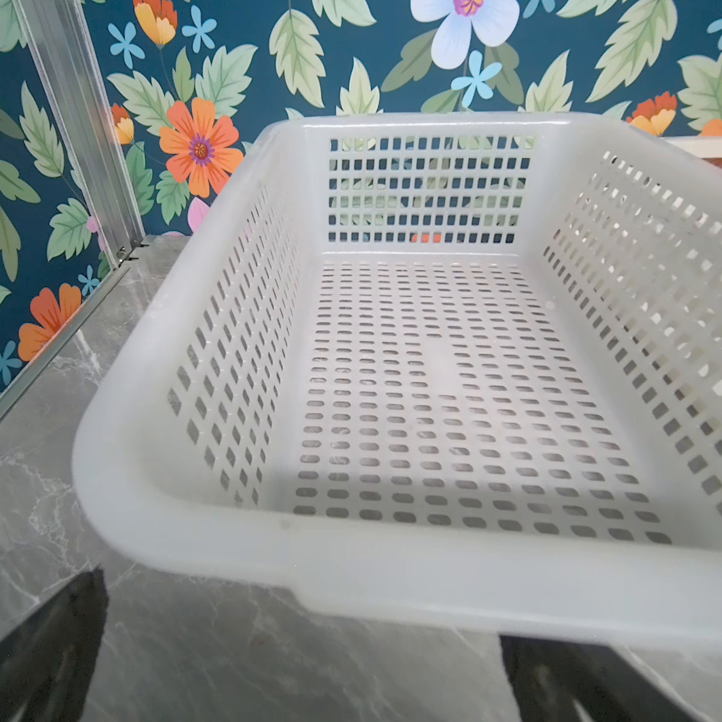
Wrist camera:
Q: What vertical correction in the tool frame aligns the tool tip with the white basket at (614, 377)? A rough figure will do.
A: 1 inch down
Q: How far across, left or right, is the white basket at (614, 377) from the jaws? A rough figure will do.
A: 7 inches right
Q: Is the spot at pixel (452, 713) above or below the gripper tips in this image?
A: below
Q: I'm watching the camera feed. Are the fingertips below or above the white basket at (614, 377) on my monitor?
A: below
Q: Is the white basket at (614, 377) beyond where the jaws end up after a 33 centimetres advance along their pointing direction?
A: no
